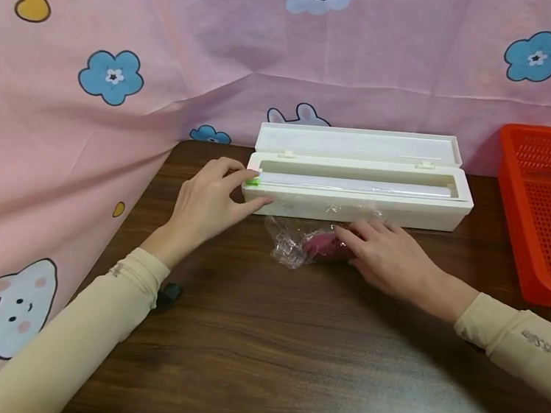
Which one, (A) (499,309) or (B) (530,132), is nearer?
(A) (499,309)

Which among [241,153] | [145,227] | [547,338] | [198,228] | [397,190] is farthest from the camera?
[241,153]

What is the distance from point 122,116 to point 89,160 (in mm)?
82

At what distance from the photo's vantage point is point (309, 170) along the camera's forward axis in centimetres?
57.2

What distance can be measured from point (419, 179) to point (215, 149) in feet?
1.316

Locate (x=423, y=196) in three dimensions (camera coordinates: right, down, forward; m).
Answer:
(0.221, -0.016, 0.514)

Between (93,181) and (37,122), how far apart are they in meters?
0.122

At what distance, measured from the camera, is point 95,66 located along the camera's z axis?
0.448 m

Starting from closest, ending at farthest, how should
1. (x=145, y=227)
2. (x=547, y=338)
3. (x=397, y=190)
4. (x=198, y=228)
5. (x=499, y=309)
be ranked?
(x=547, y=338)
(x=499, y=309)
(x=198, y=228)
(x=397, y=190)
(x=145, y=227)

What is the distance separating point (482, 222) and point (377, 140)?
22.9cm

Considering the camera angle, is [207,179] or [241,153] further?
[241,153]

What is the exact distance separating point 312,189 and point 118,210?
315 millimetres

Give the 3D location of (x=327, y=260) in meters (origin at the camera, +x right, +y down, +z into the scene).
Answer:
(0.074, 0.086, 0.501)

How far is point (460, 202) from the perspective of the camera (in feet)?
1.630

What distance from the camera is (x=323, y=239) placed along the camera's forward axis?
1.624 ft

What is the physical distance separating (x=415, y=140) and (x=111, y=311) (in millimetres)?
515

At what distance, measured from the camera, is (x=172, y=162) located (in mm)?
702

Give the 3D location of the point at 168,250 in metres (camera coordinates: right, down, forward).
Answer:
(-0.127, 0.058, 0.437)

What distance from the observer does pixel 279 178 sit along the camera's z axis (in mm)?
554

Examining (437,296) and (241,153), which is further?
(241,153)

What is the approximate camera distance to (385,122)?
61.1 cm

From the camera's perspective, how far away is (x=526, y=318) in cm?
33.6

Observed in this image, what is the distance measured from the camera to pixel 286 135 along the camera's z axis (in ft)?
1.959
